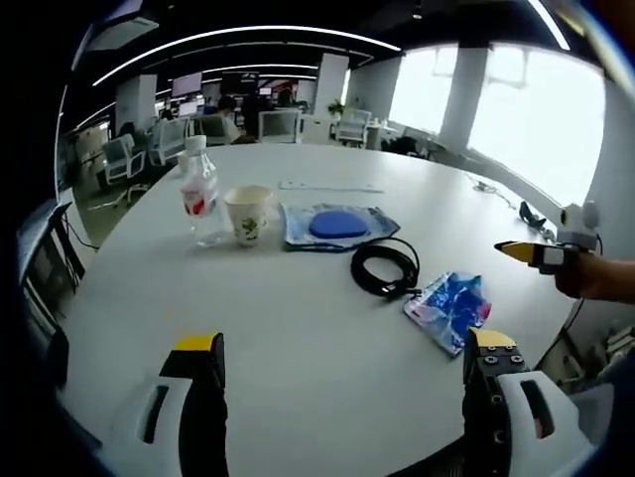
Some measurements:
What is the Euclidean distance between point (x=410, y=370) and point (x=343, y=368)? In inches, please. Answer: 3.0
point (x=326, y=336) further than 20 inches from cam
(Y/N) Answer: N
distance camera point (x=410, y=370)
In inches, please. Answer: 7.8
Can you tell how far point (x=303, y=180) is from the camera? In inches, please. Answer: 22.7
